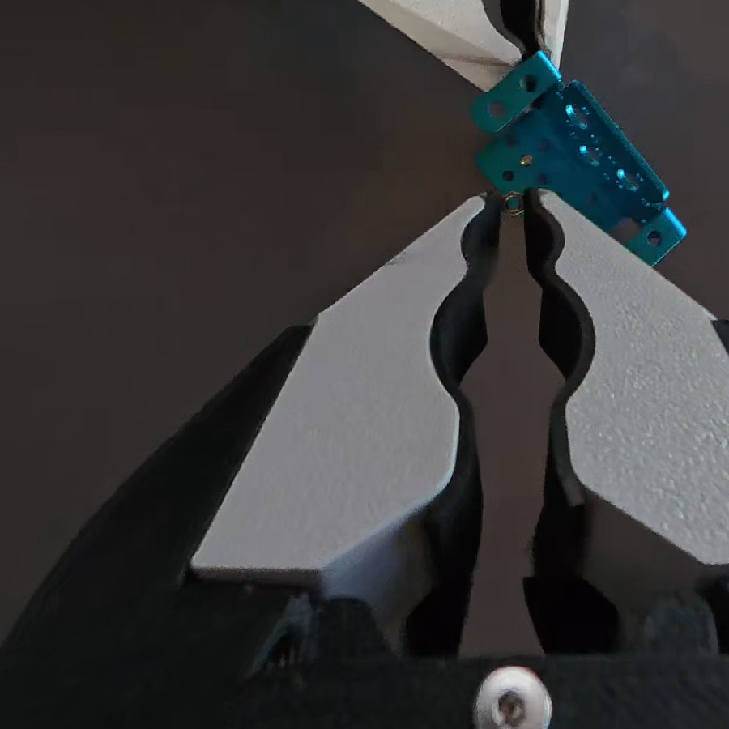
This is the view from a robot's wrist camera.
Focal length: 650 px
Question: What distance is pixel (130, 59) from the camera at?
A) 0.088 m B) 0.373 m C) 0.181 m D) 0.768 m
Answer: C)

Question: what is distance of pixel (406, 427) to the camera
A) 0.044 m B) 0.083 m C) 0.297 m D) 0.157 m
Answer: B)

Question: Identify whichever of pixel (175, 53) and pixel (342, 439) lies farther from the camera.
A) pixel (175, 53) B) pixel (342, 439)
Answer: A)

